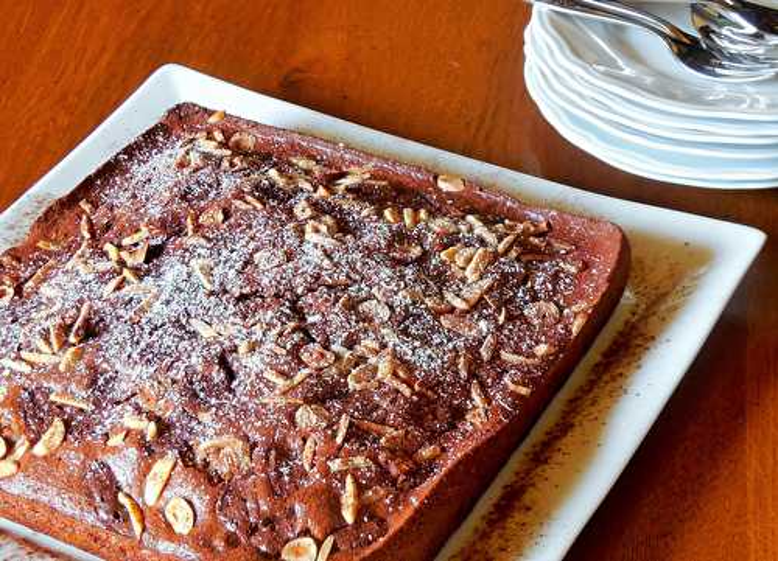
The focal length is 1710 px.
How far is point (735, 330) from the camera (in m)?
0.68
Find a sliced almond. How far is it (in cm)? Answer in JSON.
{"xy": [350, 499], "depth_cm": 56.6}
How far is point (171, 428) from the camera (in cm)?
58.8
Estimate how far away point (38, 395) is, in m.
0.61
